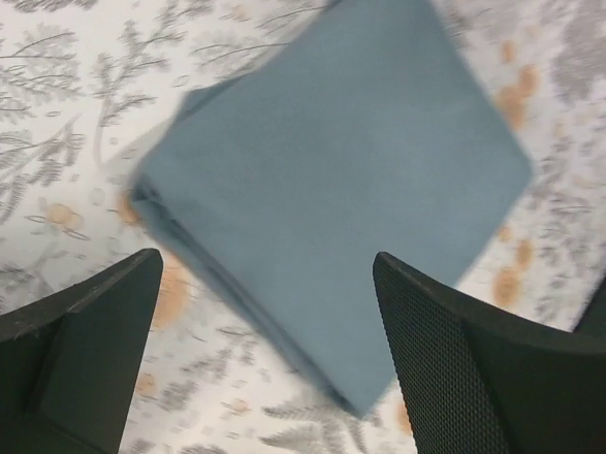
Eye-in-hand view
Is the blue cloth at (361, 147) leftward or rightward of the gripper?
Right.
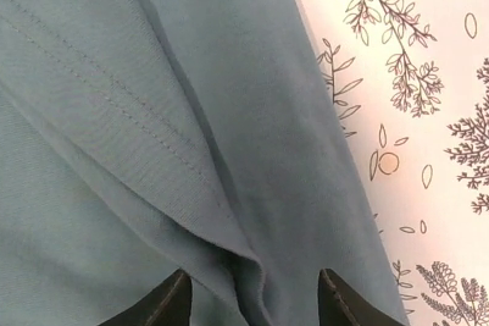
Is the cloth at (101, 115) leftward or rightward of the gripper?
Left.
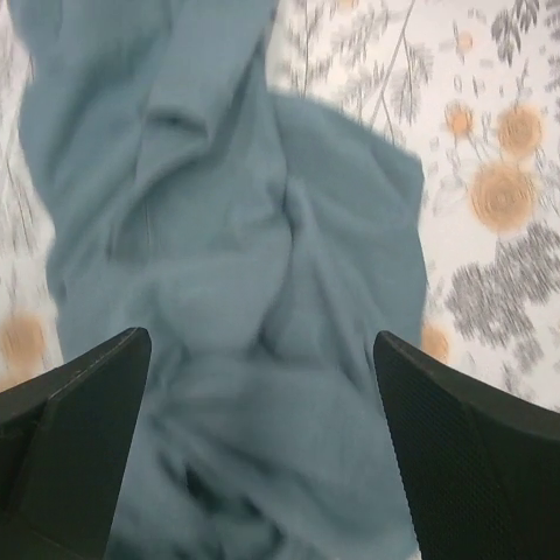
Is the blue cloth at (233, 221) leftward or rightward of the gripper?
Left.
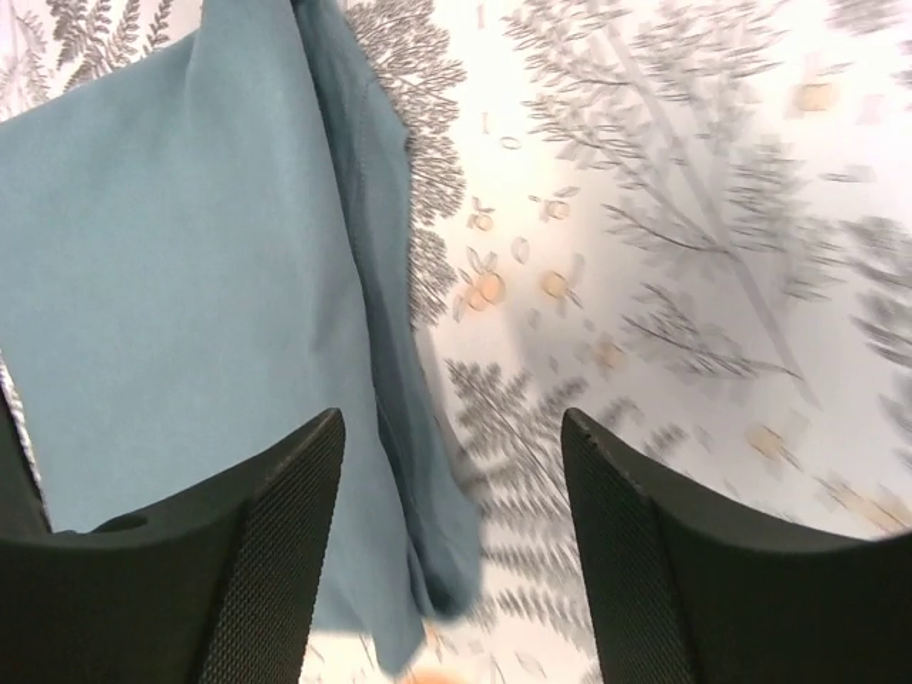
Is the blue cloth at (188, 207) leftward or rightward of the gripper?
Left.
